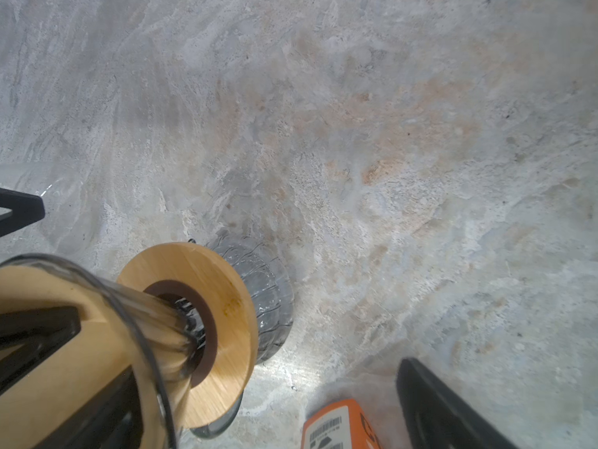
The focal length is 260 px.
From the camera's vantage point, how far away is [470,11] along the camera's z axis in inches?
8.37

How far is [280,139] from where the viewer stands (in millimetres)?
245

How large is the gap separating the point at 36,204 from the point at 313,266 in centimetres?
20.7

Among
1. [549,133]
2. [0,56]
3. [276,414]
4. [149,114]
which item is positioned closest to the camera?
[549,133]

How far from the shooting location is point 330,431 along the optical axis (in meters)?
0.200

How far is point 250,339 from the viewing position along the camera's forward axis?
0.138 metres

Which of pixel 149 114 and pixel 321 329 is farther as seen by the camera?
pixel 149 114

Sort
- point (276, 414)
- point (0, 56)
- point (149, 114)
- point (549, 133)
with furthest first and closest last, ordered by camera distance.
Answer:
point (0, 56) > point (149, 114) > point (276, 414) > point (549, 133)

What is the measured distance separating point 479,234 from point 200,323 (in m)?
0.210

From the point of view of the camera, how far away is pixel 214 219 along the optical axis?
0.855 ft

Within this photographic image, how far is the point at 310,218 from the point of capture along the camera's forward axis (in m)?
0.240

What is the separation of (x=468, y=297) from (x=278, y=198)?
0.171 m

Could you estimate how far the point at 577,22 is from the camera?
200mm

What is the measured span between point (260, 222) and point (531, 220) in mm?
211

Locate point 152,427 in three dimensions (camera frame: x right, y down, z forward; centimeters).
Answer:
(-4.5, 5.9, 7.8)

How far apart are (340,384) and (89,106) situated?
398 mm

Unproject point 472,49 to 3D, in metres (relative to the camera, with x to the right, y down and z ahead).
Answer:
(0.131, -0.125, 0.213)

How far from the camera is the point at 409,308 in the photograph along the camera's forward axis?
22.4 cm

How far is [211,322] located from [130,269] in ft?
0.203

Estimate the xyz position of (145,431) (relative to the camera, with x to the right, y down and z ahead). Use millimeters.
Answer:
(-46, 58, 75)

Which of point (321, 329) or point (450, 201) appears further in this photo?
point (321, 329)

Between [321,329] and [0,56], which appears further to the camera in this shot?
[0,56]

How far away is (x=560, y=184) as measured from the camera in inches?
7.98
